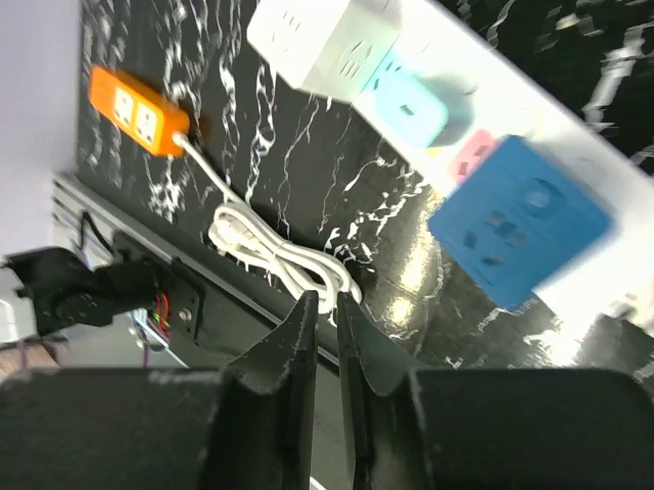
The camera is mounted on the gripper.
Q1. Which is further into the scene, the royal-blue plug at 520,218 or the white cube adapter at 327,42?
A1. The white cube adapter, by depth.

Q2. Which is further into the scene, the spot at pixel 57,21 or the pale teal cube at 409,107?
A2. The spot at pixel 57,21, by depth.

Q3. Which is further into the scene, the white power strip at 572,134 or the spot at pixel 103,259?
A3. The spot at pixel 103,259, by depth.

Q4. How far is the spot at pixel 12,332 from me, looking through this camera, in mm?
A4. 374 millimetres from the camera.

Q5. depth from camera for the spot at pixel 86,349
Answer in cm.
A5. I'd estimate 68.2 centimetres.

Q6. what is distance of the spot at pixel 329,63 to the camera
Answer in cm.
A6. I'd estimate 23.8 centimetres.

